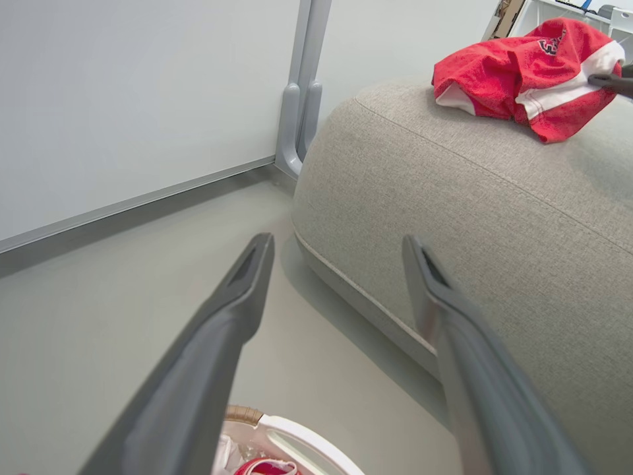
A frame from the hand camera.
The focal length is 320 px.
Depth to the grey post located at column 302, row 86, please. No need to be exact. 66 centimeters or so.
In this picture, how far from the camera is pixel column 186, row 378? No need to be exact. Looks like 6 centimeters.
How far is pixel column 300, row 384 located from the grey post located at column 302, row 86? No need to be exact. I get 55 centimeters.
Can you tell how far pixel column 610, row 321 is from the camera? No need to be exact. About 26 centimeters.
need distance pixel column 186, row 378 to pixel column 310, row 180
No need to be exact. They're about 39 centimeters apart.
